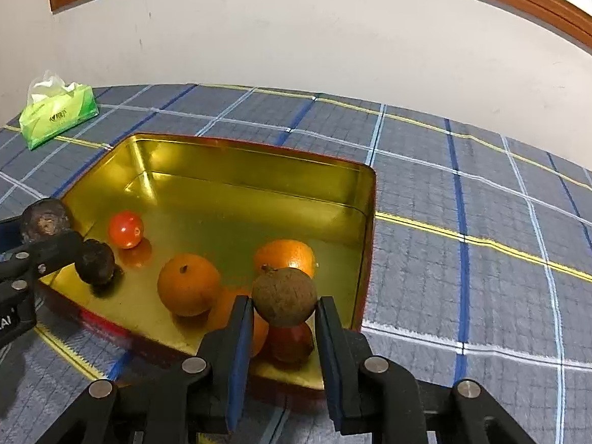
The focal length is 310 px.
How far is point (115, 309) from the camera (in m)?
0.195
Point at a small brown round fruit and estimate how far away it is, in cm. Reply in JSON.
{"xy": [283, 294], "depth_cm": 11.0}
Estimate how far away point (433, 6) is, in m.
0.395
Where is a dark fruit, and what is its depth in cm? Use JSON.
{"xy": [95, 265], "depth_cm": 19.8}
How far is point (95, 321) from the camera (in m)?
0.141
